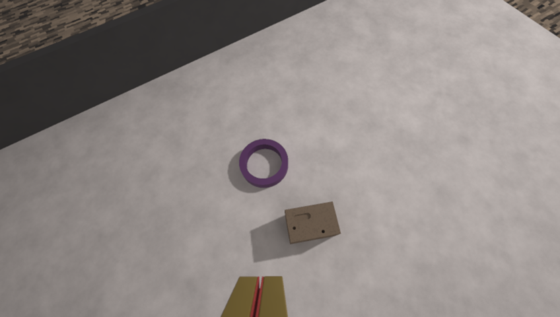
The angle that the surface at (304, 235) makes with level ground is 0°.
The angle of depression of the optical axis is 68°.
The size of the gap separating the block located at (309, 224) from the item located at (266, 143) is 6.4 centimetres.
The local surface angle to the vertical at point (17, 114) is 0°.
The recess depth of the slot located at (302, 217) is 0.4 centimetres.
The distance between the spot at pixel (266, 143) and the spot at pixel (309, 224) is 19.3 centimetres.
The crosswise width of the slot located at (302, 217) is 1.1 centimetres.
